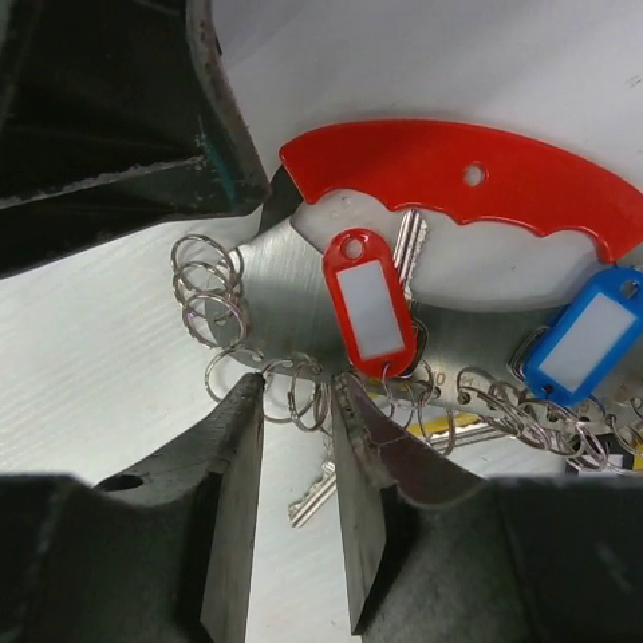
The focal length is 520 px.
> To set a sponge in the opposite half of the image from the blue-tagged key at (612,311), should the robot put it in the left or right half?
Left
> In an unmirrored copy of the camera image, which side of the red tag at (374,318) would the blue-tagged key at (612,311) appear on: left or right?
Right
